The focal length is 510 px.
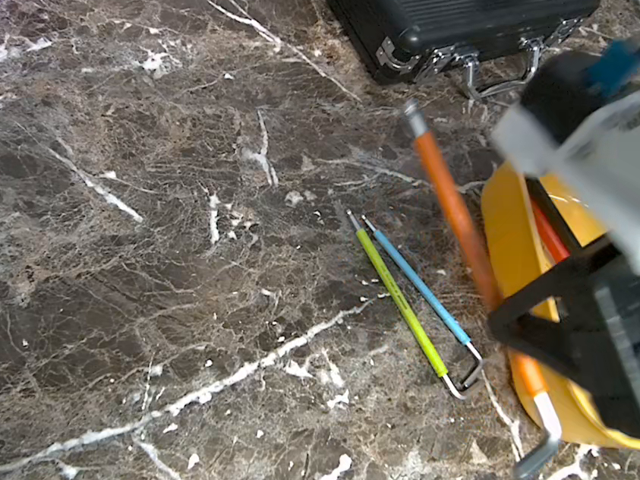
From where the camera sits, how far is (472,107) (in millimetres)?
537

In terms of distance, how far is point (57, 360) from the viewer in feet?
0.981

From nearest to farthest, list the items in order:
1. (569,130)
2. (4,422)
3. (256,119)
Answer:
(569,130), (4,422), (256,119)

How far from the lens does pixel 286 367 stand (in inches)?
13.77

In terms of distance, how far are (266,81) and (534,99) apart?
27.2 cm

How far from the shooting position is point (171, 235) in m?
0.360

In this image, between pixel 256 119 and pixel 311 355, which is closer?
pixel 311 355

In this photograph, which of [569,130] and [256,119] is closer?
[569,130]

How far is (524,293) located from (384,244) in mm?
170

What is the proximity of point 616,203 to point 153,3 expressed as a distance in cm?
40.0

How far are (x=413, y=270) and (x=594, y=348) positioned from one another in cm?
21.5

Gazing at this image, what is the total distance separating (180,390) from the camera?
31.8 cm

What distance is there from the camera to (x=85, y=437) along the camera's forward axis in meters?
0.288

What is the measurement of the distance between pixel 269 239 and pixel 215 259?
0.148 ft

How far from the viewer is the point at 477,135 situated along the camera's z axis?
52.1cm

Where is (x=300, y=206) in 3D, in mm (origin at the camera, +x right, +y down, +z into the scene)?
(-18, -25, 410)

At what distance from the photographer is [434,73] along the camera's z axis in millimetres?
523

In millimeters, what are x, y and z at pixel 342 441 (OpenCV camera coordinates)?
(13, 126, 343)

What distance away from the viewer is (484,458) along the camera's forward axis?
0.378 metres

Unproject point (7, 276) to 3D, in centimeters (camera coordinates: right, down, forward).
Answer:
(-20.1, 2.2, 30.7)

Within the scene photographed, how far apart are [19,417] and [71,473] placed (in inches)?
1.71

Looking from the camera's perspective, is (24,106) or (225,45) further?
(225,45)

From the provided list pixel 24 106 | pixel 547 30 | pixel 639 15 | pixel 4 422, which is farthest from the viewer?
pixel 639 15
